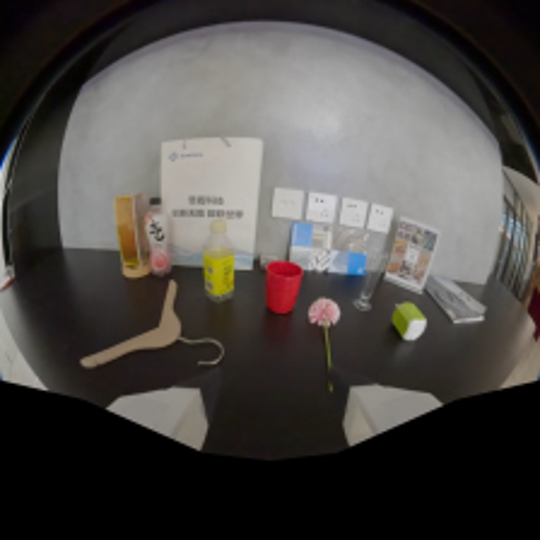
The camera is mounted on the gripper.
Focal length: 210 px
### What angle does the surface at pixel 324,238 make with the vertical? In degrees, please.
13°

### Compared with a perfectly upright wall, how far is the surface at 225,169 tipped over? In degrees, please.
5°

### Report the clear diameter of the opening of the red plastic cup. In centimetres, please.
6.2 cm

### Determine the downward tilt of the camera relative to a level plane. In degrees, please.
26°

